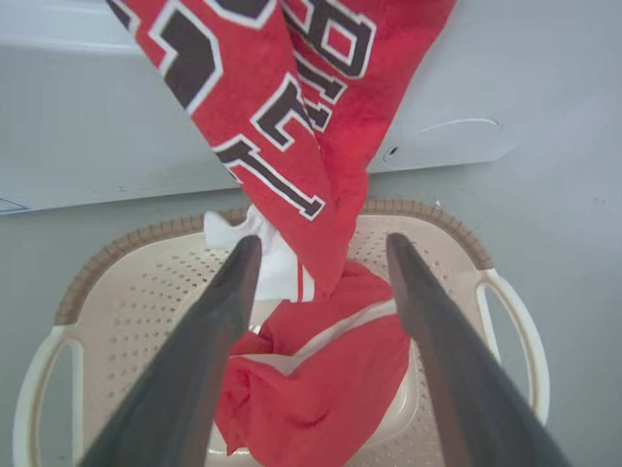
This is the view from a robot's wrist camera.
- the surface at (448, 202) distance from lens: 39.6 centimeters
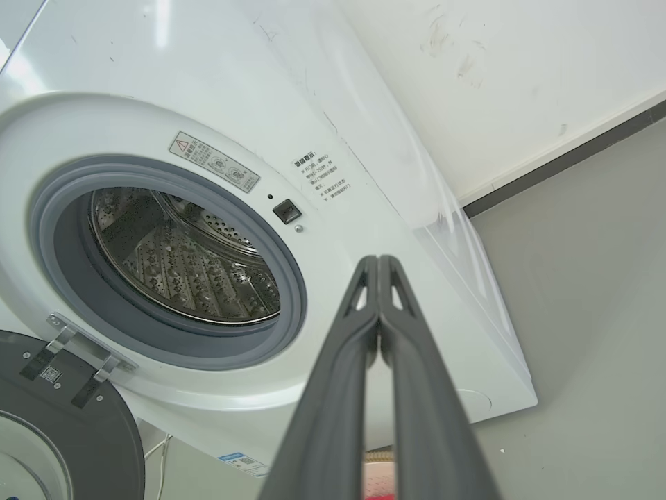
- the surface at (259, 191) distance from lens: 35.3 centimeters
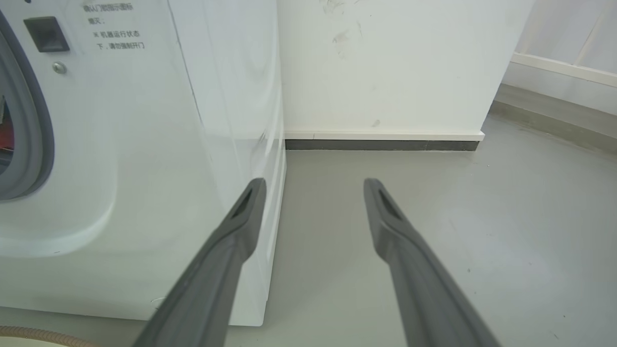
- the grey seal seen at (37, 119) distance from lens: 20.1 centimeters
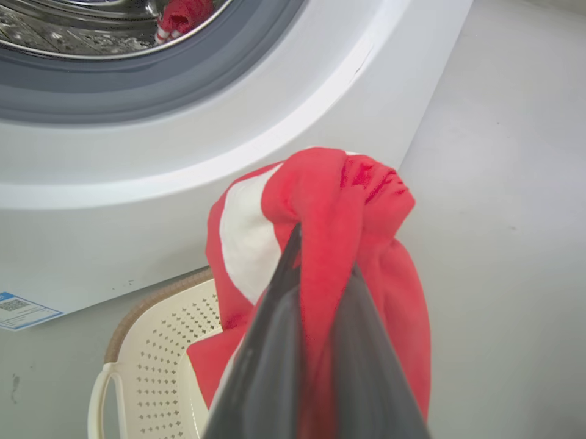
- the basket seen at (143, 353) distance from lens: 35.5 centimeters
